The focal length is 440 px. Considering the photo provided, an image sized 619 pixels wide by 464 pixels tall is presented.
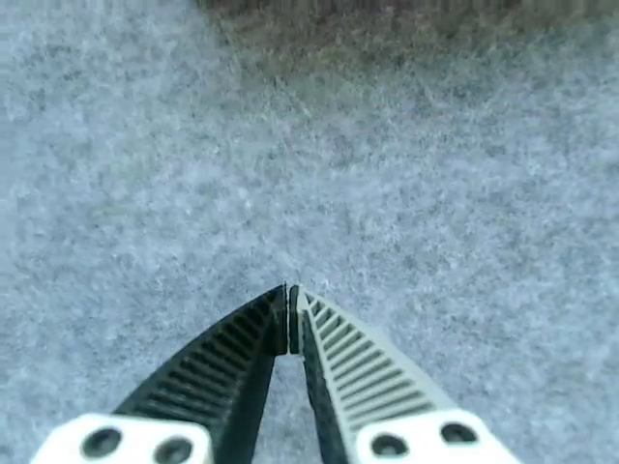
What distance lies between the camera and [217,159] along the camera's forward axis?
140mm

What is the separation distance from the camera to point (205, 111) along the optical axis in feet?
0.463

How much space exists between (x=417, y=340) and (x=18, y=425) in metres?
0.131

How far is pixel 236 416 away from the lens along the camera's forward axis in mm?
85

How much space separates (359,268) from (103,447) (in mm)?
82

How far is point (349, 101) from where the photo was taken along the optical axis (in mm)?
136

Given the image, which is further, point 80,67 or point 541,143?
point 80,67

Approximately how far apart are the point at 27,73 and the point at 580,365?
0.198 m

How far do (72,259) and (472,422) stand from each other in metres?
0.127

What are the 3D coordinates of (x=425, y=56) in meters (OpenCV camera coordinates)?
(0.035, -0.054, 0.134)

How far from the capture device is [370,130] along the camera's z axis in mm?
135

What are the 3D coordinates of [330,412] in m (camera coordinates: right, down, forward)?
(0.004, 0.036, 0.087)

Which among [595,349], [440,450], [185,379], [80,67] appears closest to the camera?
[440,450]

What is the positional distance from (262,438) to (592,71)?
0.479 feet

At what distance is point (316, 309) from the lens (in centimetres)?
11.9

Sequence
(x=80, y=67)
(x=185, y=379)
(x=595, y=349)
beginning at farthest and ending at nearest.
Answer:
1. (x=80, y=67)
2. (x=595, y=349)
3. (x=185, y=379)

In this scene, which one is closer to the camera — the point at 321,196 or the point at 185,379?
the point at 185,379

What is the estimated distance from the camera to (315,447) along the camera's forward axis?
130mm

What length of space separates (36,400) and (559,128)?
183 mm

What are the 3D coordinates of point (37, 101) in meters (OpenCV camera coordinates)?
(-0.093, -0.045, 0.149)

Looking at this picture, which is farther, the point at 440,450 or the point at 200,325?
the point at 200,325

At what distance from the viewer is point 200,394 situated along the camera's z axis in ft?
0.284

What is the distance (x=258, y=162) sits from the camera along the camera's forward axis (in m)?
0.138
